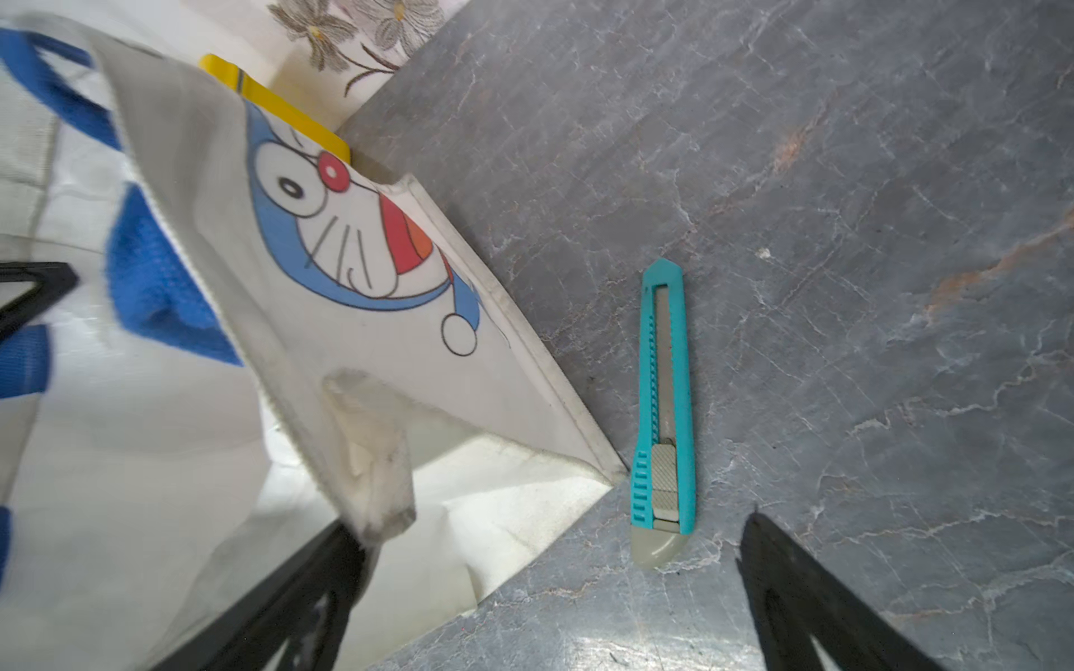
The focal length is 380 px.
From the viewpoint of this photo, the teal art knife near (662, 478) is 0.200 meters away.
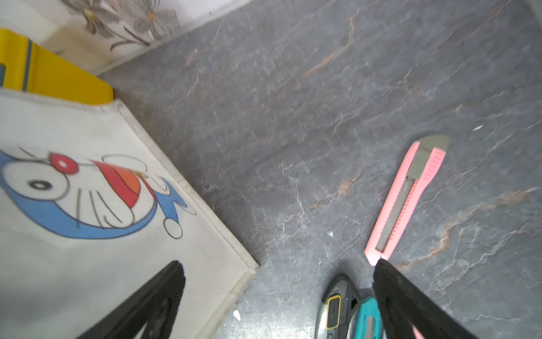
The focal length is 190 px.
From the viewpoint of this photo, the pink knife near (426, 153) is 0.217 meters away.
